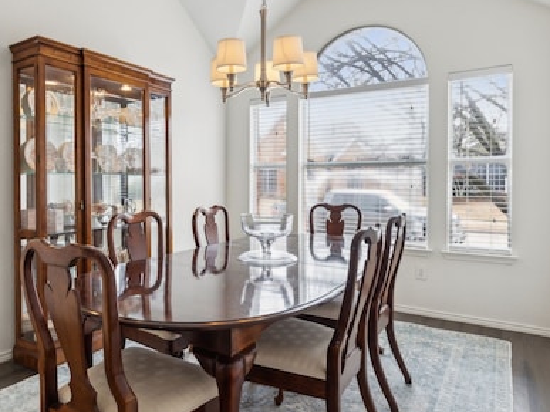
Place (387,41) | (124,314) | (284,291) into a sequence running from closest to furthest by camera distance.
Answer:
(124,314)
(284,291)
(387,41)

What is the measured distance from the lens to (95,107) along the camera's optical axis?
3.02 metres

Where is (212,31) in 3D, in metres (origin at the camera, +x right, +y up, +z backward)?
(-0.67, 1.84, -4.44)

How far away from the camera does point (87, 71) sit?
283 cm

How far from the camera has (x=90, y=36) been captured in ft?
10.5

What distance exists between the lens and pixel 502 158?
12.5ft

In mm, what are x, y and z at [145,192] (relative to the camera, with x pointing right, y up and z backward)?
(-1074, 112, -3469)

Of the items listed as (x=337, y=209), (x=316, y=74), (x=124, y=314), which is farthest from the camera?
(x=337, y=209)

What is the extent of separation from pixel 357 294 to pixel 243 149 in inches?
128

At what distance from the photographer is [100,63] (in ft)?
9.59

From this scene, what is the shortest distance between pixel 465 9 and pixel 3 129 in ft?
12.3

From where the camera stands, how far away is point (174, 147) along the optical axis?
4.16 m

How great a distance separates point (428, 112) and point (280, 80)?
1.79 metres

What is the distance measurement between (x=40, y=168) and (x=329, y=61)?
302cm

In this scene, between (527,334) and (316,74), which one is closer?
(316,74)

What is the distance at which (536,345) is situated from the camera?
3496 millimetres

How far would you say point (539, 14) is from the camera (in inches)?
142

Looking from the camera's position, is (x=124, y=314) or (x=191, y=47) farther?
(x=191, y=47)

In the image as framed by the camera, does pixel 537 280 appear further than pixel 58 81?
Yes

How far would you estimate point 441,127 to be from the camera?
4.01 metres

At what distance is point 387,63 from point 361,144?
2.59 ft

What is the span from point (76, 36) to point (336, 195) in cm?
282

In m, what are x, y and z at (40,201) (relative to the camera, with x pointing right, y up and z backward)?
(-1.49, 0.03, -2.58)
